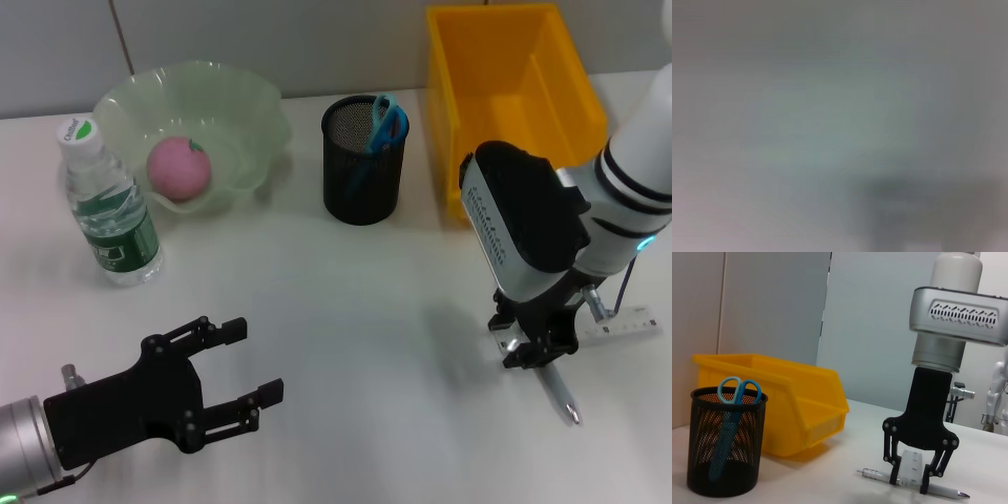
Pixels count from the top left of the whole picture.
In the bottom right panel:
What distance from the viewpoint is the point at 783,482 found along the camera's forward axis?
396 millimetres

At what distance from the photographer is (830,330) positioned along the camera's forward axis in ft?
3.071

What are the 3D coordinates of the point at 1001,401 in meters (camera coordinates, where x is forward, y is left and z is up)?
(2.137, -1.095, -0.151)

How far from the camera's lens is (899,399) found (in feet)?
3.011

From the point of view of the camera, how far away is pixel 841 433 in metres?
0.605

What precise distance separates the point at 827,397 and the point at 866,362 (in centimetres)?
40.0

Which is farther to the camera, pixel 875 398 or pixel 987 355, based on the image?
pixel 987 355

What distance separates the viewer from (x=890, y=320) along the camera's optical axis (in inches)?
35.34

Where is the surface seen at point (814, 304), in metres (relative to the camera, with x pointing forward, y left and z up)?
(0.869, 0.061, 0.203)

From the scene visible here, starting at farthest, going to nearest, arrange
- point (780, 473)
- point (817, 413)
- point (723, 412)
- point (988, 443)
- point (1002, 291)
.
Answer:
point (1002, 291) > point (988, 443) > point (817, 413) > point (780, 473) > point (723, 412)

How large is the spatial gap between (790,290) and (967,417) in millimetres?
2144

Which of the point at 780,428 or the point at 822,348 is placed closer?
the point at 780,428

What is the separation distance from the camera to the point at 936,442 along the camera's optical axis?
14.38 inches

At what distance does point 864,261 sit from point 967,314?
0.640 m

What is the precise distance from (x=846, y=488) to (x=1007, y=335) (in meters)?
0.252

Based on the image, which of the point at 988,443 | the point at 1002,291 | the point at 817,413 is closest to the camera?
the point at 817,413

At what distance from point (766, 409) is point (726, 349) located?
0.201 meters

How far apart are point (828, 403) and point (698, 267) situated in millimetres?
297

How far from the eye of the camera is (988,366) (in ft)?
7.917

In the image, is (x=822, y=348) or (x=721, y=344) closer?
(x=721, y=344)

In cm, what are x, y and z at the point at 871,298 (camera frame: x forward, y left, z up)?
(89.9, -9.9, 22.5)

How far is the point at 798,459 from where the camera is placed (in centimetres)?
46.6

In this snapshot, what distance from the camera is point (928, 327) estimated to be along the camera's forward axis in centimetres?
31.8
